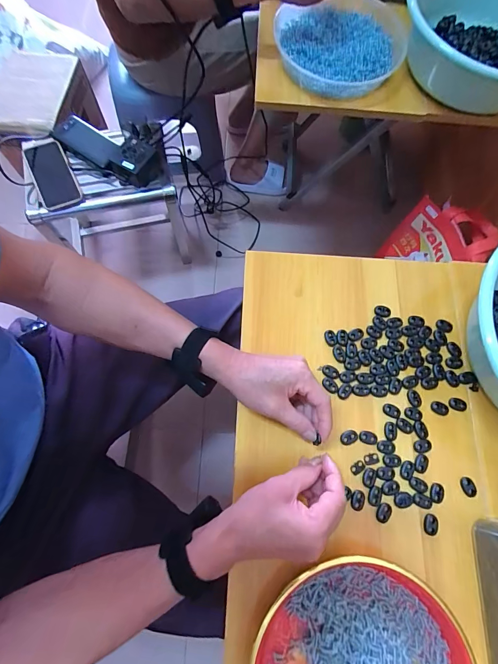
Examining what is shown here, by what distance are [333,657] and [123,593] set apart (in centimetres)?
21.7

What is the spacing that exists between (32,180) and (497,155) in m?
0.992

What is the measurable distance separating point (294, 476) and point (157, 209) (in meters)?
0.788

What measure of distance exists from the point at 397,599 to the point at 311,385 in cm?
24.4

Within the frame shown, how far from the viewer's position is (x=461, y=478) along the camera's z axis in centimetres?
38.7

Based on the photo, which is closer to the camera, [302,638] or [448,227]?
[302,638]

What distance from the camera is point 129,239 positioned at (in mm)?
933

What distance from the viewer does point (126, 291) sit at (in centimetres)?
35.2

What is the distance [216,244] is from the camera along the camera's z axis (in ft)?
3.072

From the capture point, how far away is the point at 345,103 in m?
0.531

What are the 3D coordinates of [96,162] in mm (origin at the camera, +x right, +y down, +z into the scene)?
(-296, -328, 635)

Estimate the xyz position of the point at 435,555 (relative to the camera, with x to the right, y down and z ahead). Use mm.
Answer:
(209, 249, 365)

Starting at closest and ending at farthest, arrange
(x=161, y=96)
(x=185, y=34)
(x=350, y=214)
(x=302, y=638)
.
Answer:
(x=302, y=638) < (x=185, y=34) < (x=161, y=96) < (x=350, y=214)

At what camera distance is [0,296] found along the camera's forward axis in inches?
12.67

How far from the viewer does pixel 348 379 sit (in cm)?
41.5

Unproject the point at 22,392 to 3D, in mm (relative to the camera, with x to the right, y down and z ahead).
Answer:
(-248, 66, 358)

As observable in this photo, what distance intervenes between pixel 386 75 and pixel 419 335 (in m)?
0.406

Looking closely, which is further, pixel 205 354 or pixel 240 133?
pixel 240 133

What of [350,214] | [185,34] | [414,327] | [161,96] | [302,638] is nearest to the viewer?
[302,638]

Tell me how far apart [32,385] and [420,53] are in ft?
2.344

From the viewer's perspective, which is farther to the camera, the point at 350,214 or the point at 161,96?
the point at 350,214

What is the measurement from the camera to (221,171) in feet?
3.183

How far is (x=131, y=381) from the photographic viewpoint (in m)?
0.477
